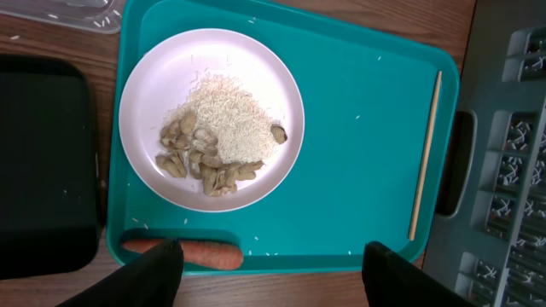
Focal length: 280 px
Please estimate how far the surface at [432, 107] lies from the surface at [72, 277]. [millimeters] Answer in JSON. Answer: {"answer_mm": 478}
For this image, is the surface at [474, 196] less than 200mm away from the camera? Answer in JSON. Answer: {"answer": false}
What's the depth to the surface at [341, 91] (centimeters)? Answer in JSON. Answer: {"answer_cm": 33.7}
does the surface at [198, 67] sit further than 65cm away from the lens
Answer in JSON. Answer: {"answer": false}
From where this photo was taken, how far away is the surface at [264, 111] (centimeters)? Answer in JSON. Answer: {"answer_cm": 30.7}
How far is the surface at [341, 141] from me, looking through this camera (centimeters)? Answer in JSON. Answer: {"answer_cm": 34.7}
